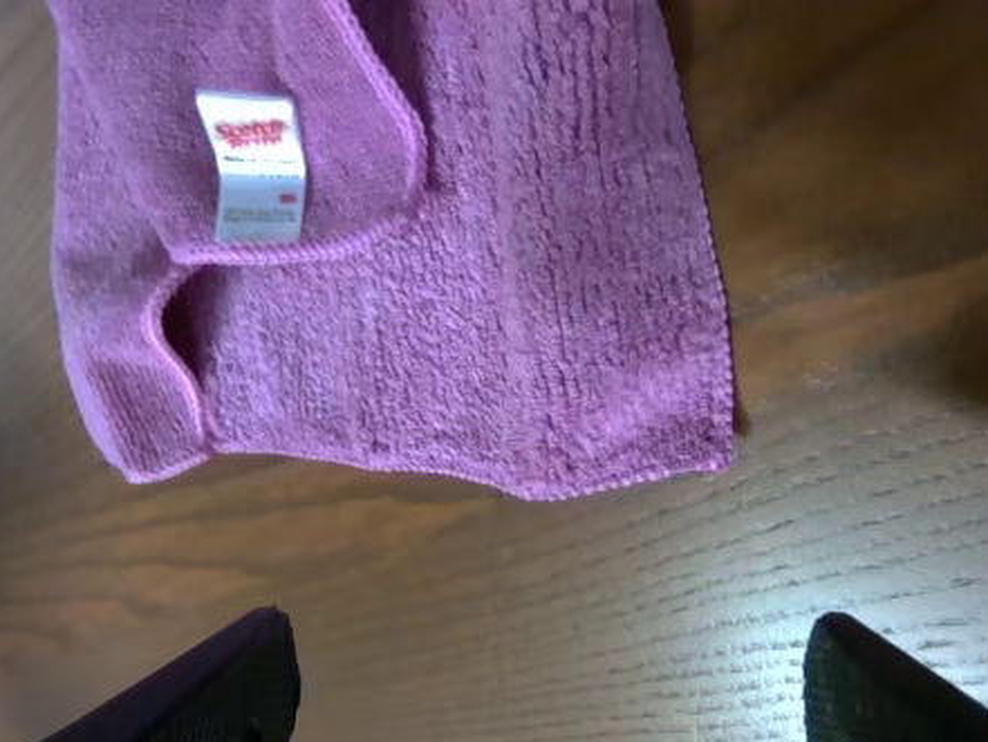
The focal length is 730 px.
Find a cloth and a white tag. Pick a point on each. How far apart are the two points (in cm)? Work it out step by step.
Cloth: pixel (478, 335), depth: about 16.8 cm
White tag: pixel (249, 122), depth: about 16.3 cm
Offset in the image plane: about 7.0 cm
Depth offset = 16.8 - 16.3 = 0.5 cm
Straight-line distance = sqrt(offset in the image plane^2 + depth offset^2) = sqrt(7.0^2 + 0.5^2) = 7.0 cm
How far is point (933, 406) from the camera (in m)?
0.12
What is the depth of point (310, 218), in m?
0.17
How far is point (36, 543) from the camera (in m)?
0.34
